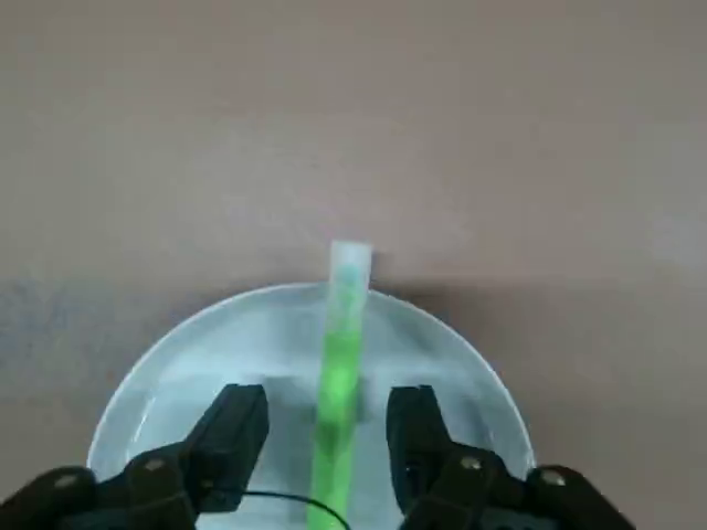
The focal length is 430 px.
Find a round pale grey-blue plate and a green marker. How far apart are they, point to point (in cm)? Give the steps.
Round pale grey-blue plate: at (259, 337), depth ≈ 18.7 cm
Green marker: at (349, 273), depth ≈ 17.5 cm
Offset across the image ≈ 4.9 cm
Depth offset = 18.7 − 17.5 = 1.2 cm
Distance = √(offset across the image² + depth offset²) = √(4.9² + 1.2²) = 5.0 cm
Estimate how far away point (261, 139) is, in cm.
19.3
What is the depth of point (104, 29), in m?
0.190
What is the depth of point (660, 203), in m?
0.200
